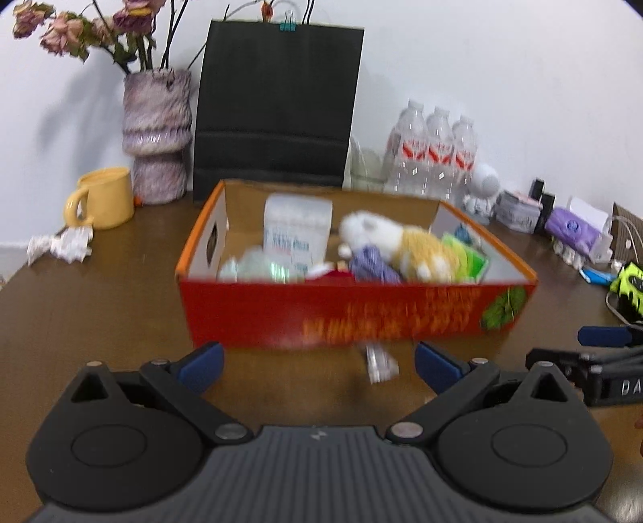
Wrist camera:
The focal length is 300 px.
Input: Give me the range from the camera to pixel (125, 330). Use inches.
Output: Roughly 8.8 inches
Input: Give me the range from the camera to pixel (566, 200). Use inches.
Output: Roughly 27.5 inches
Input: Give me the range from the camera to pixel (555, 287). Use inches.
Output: Roughly 15.8 inches
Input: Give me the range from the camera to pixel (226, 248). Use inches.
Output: Roughly 14.4 inches
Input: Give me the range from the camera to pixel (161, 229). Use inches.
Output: Roughly 15.6 inches
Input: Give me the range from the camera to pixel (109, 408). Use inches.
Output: Roughly 2.2 inches
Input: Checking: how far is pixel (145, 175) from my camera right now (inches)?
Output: Roughly 17.5 inches
